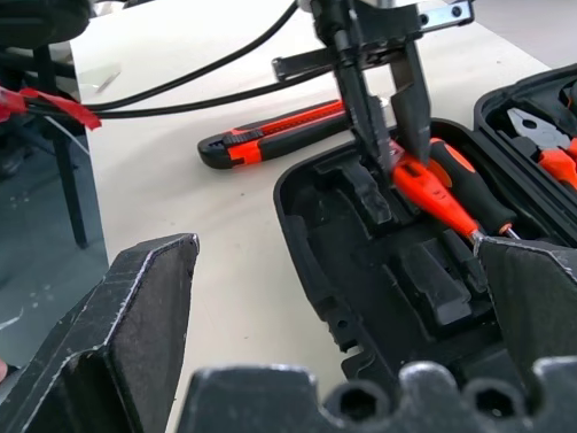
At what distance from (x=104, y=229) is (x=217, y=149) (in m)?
0.099

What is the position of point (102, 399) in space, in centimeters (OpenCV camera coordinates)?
(-2.5, 2.4, 6.1)

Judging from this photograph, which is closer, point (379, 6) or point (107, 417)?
point (107, 417)

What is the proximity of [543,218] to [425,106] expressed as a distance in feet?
0.299

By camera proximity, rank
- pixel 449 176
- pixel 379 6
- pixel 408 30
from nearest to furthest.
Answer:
pixel 379 6 → pixel 408 30 → pixel 449 176

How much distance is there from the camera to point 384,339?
0.234m

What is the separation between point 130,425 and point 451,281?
0.650ft

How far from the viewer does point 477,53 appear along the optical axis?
1.346 feet

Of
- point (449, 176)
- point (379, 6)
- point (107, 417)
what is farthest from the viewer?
point (449, 176)

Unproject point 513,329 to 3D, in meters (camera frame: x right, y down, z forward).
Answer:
(0.044, 0.022, 0.086)

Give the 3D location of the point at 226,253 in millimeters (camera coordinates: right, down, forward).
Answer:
(-40, 24, 301)

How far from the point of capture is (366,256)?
0.888ft

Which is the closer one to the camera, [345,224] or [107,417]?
[107,417]

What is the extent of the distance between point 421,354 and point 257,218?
14.5 cm

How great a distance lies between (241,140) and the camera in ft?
1.148

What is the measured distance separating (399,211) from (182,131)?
0.689ft

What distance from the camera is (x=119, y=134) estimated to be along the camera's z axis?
0.411 m

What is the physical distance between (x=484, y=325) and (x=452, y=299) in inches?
0.86

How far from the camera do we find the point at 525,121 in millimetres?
305

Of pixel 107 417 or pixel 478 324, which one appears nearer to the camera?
pixel 107 417

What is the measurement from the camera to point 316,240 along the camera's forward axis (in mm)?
284

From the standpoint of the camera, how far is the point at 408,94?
256mm

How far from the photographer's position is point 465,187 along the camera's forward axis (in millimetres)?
272
